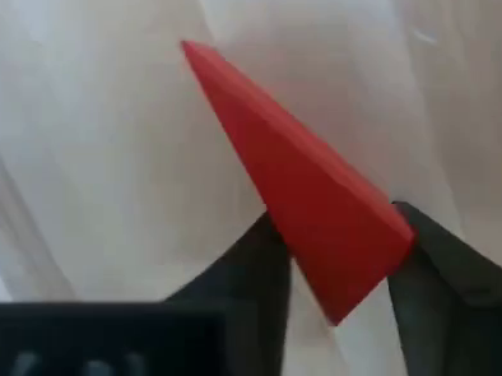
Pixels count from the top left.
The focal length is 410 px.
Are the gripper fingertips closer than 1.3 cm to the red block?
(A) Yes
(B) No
(B)

